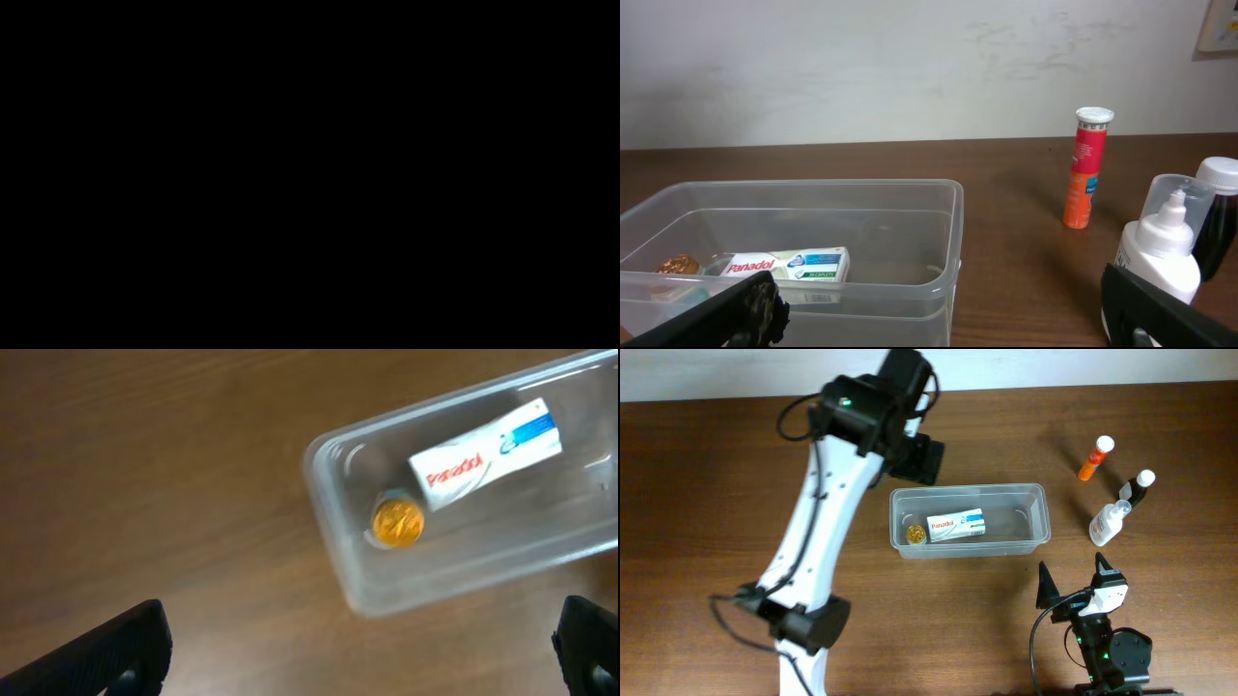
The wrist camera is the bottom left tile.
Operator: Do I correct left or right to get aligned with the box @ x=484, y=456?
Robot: right
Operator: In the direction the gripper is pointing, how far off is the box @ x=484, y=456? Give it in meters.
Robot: roughly 0.231 m
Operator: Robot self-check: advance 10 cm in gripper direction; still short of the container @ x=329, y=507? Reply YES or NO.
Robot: YES
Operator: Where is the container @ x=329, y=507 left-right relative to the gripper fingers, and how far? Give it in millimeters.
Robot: left 35 mm
